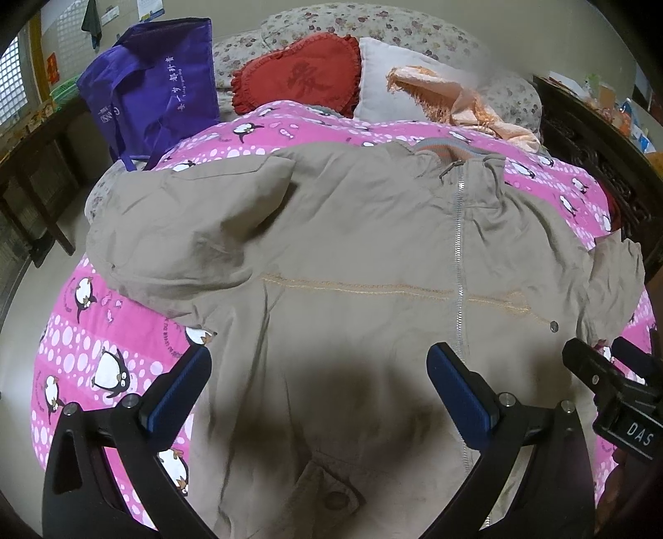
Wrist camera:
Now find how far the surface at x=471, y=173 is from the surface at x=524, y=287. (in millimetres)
142 millimetres
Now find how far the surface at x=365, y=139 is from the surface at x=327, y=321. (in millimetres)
269 millimetres
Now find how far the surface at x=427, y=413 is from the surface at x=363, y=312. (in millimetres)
100 millimetres
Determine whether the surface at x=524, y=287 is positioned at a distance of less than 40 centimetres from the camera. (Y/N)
Y
